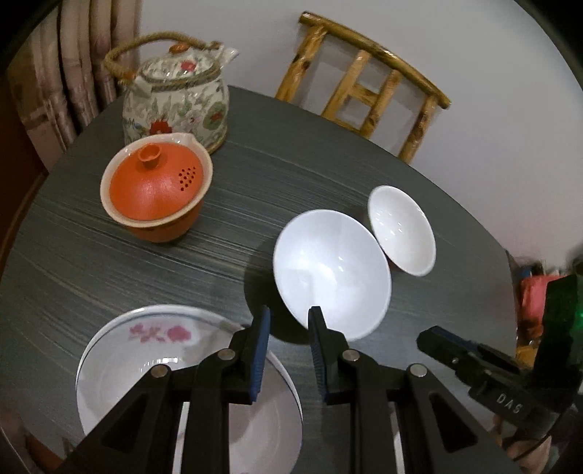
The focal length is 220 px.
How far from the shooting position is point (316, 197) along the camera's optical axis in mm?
268

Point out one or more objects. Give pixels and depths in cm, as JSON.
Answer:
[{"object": "wooden chair", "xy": [368, 80], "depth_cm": 39.4}, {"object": "orange lidded teapot", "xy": [157, 193], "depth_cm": 12.8}, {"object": "floral teapot", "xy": [179, 98], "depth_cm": 15.1}]

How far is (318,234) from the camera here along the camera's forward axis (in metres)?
0.20

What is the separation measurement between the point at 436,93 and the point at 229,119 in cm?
48.6

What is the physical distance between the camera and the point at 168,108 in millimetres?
153

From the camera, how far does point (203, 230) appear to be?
0.20 meters

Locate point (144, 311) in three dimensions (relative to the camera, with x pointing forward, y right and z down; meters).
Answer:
(0.127, -0.098, 0.041)

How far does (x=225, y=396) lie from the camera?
0.199 ft

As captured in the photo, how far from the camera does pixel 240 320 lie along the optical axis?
0.19 meters

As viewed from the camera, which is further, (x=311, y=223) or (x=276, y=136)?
(x=276, y=136)

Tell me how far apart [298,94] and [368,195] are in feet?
1.34

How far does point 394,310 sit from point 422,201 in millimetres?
242

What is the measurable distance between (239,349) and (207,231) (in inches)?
5.82

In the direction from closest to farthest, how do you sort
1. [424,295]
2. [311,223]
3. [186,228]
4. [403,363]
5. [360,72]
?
[186,228] → [311,223] → [403,363] → [424,295] → [360,72]

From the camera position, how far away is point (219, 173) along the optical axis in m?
0.23

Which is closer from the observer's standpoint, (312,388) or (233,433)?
(233,433)

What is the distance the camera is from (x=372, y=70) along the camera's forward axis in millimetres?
367

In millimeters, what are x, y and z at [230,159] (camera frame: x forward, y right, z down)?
(246, -69, -111)
